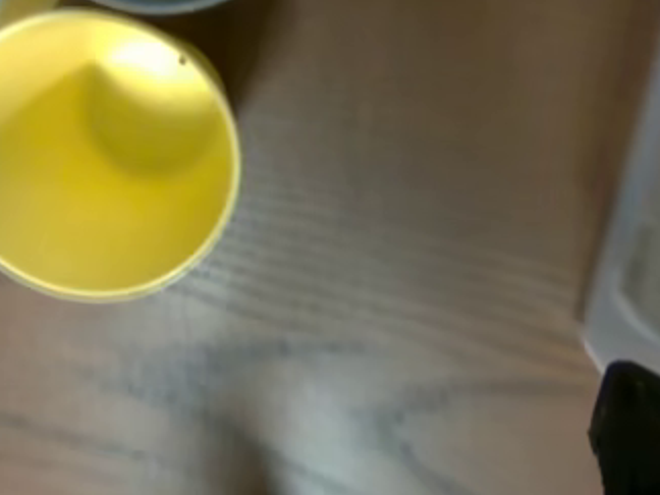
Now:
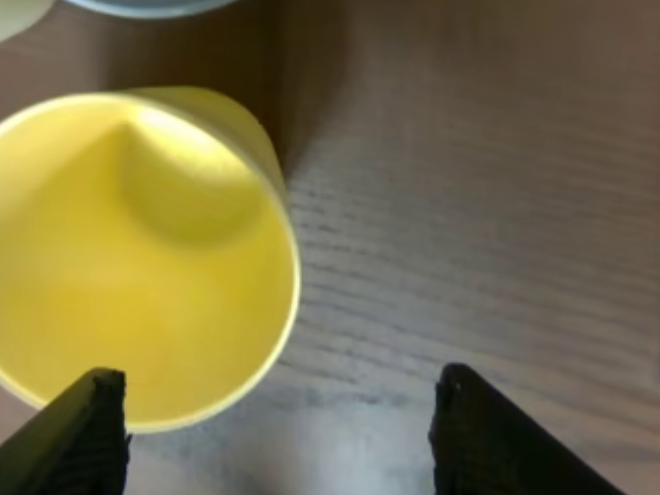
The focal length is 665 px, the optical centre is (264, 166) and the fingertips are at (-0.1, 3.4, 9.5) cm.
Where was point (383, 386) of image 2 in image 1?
[343, 335]
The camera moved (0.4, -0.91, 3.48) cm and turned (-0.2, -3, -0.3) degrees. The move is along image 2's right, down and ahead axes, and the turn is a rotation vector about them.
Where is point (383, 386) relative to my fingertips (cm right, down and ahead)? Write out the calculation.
In image 1: (343, 335)
Lens distortion: small
Corrected for the turn = (343, 335) rotated by (0.2, 3, 0.3) degrees = (378, 334)
Shift in y = 334 - 386 = -52 px
Pixels from centre = 334 - 166 = 168 px
Depth = (focal length * move down - pixels from centre * move ahead) / shift = (665 * (-0.91) - 168 * 3.48) / (-52) = (-605.15 - 584.64) / (-52) = -1189.79 / (-52) = 22.9 cm
Right of the camera = (x - centre x) * depth / focal length = (383 - 264) * 22.9 / 665 = 4.1 cm
Down from the camera = (y - centre y) * depth / focal length = (386 - 166) * 22.9 / 665 = 7.6 cm
Offset = (right, down, depth) - fingertips = (4.1, 7.6, 22.9) - (-0.1, 3.4, 9.5) = (4.2, 4.2, 13.4) cm
Between the fingers? no
